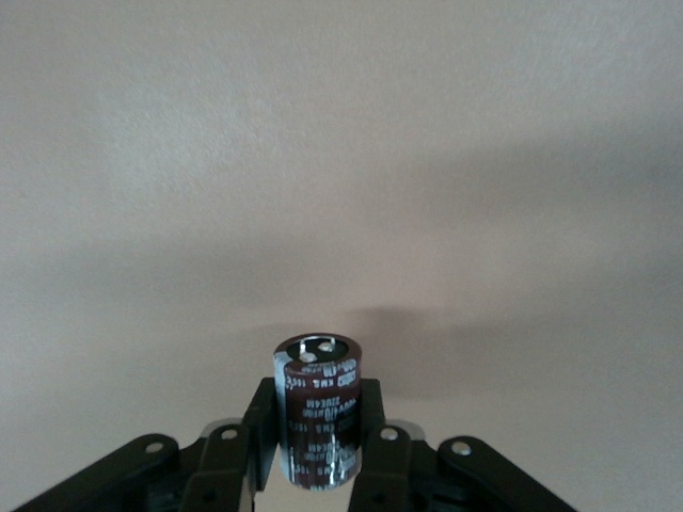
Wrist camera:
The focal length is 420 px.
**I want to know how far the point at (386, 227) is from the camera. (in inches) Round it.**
7

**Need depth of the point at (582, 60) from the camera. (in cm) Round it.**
15

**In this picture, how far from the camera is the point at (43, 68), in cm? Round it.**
18

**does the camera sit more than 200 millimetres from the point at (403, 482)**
no

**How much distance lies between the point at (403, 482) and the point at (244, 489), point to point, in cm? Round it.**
4

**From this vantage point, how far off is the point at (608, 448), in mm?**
194

